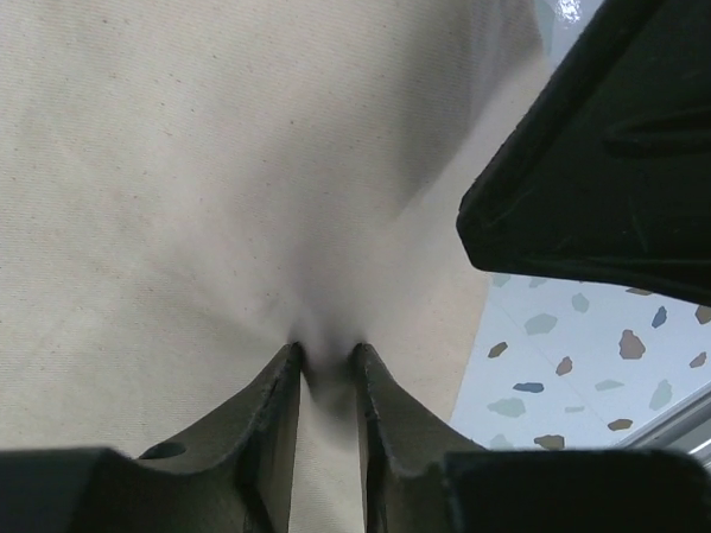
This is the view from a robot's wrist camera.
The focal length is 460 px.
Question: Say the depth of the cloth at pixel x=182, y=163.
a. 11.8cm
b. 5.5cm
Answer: a. 11.8cm

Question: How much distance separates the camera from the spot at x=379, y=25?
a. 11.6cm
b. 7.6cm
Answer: a. 11.6cm

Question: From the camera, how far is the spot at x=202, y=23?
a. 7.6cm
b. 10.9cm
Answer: b. 10.9cm

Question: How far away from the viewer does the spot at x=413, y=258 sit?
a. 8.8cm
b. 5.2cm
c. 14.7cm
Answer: c. 14.7cm

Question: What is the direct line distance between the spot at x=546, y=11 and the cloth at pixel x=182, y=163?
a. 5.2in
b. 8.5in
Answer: a. 5.2in

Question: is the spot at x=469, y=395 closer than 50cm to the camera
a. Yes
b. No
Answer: a. Yes

